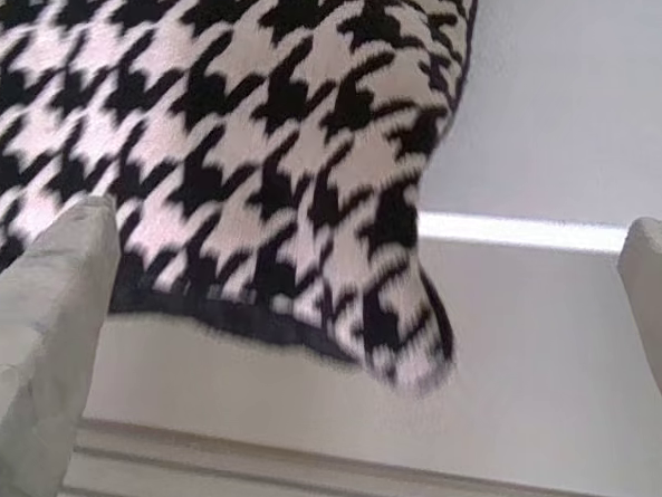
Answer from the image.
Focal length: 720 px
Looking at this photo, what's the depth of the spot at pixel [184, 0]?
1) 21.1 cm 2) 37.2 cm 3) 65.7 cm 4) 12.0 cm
1)

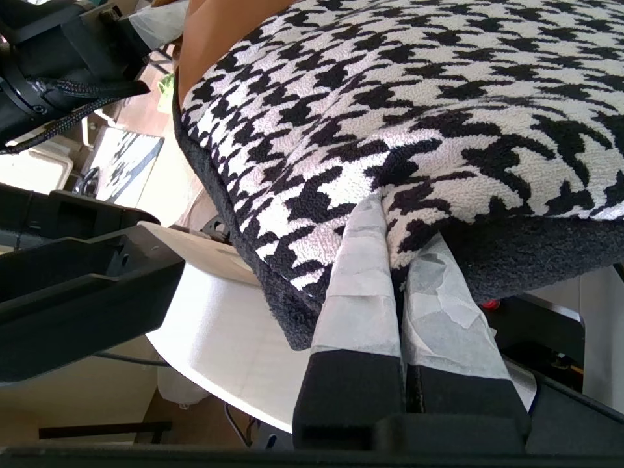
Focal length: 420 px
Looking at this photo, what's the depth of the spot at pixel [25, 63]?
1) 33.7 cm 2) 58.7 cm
1)

